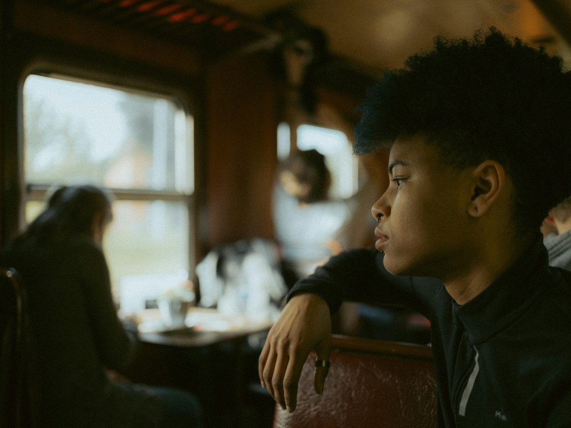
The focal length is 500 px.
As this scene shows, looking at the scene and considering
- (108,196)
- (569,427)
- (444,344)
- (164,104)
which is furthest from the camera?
(164,104)

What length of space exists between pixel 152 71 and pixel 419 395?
3006 mm

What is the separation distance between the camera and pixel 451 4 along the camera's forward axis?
11.3 feet

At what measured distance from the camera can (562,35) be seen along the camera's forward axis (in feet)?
12.0

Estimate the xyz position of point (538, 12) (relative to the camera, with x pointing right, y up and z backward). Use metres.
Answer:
(1.67, 1.34, -3.26)

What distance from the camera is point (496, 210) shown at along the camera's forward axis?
81cm

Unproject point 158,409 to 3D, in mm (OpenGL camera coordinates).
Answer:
(-530, -814, -2069)

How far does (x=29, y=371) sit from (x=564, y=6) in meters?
3.54

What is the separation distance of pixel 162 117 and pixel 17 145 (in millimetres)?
1164

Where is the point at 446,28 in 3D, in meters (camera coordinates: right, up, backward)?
(1.30, 1.50, -3.98)

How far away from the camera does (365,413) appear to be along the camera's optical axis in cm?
102

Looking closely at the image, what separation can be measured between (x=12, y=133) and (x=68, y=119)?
438mm

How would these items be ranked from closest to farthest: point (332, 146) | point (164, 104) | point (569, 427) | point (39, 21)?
point (569, 427) → point (39, 21) → point (164, 104) → point (332, 146)

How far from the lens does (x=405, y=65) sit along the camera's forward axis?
3.12ft

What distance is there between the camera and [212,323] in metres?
2.64

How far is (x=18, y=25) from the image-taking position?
2718 mm

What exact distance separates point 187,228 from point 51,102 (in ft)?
4.13

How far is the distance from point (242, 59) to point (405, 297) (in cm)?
338

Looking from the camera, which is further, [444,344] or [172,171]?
[172,171]

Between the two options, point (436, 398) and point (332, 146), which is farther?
point (332, 146)

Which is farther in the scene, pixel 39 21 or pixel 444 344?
pixel 39 21

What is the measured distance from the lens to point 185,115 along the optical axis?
366cm

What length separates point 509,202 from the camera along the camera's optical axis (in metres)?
0.81
